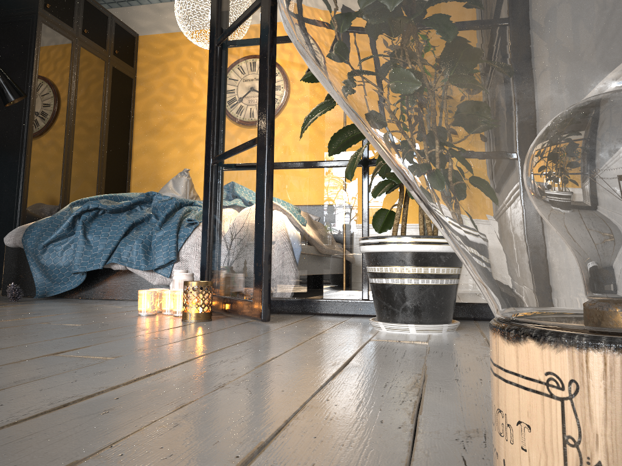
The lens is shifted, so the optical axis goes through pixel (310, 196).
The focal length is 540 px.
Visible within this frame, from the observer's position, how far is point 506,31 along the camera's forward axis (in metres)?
0.21

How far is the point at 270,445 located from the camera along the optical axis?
592mm

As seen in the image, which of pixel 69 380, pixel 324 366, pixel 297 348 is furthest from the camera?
pixel 297 348

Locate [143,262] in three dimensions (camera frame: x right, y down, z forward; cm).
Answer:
(-88, 35, 283)

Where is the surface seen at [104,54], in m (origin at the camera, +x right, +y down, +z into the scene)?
(-1.96, -1.34, 5.09)

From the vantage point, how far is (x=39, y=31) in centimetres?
427

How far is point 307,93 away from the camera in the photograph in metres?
2.37

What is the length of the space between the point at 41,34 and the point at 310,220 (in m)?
3.26

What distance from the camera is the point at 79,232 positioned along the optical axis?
2.97 metres

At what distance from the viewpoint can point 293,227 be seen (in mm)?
2302

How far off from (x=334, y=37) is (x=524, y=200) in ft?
0.42

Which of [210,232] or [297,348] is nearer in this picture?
[297,348]

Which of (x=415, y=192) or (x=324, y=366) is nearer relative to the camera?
(x=415, y=192)

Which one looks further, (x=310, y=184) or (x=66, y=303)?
(x=66, y=303)

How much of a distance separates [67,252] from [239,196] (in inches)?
56.0

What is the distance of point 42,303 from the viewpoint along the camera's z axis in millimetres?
2702

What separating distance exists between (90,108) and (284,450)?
4.87 meters

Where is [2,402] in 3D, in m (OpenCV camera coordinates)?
(-0.43, 0.29, 0.75)

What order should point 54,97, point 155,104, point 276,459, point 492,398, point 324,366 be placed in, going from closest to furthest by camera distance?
point 492,398
point 276,459
point 324,366
point 54,97
point 155,104

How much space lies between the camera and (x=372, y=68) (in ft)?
0.91

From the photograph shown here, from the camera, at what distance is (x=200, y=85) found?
549cm

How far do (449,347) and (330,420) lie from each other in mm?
757

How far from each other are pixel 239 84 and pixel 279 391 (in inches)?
61.7
